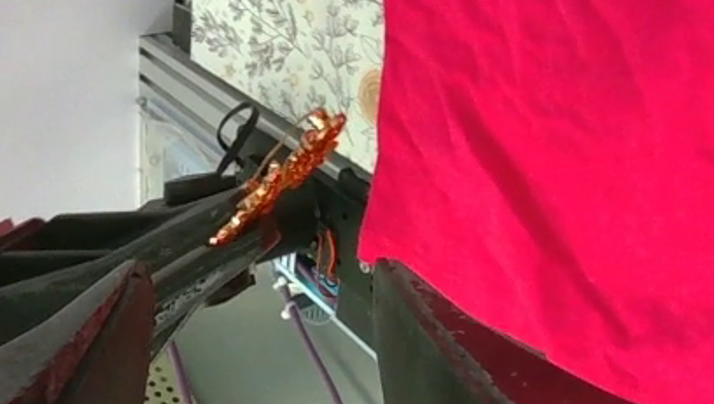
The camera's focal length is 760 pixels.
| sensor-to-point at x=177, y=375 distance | 0.86 m |
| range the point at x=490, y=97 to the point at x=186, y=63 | 0.38 m |
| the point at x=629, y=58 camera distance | 0.37 m |
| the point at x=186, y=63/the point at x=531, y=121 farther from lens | the point at x=186, y=63 |
